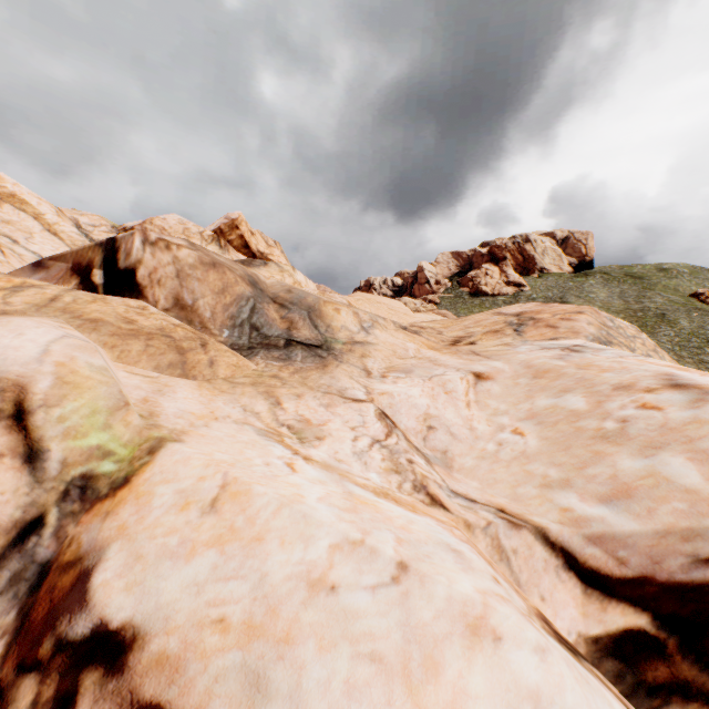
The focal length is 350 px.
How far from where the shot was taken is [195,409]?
6.73 meters

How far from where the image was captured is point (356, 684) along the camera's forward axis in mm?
2559

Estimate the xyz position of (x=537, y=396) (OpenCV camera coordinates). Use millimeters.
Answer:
(4622, 1047, 8938)

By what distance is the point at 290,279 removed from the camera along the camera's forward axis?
17.5 metres

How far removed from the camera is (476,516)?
5426 mm

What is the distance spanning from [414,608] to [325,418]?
4837 millimetres

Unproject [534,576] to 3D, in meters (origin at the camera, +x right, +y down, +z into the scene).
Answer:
(2.56, 3.15, 5.04)

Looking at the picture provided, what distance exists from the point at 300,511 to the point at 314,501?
1.32 feet

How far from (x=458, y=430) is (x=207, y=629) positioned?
6516 mm

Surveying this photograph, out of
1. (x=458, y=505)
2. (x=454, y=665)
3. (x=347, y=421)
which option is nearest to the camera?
(x=454, y=665)

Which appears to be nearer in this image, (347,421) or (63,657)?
(63,657)

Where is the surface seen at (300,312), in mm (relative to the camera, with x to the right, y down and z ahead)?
(-1878, -1452, 12391)

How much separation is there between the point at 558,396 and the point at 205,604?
8.39 m

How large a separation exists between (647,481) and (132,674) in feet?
23.5

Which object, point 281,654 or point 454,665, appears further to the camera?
point 281,654

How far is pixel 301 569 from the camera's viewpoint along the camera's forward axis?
3.33m

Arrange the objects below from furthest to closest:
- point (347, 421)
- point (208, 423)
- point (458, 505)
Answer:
point (347, 421) → point (208, 423) → point (458, 505)

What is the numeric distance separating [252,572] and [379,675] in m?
1.43

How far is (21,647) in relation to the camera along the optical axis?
3209 millimetres

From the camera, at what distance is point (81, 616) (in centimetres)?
328

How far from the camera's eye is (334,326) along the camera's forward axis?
41.8 feet

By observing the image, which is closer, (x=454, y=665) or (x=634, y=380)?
(x=454, y=665)

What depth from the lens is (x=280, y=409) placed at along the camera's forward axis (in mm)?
7734
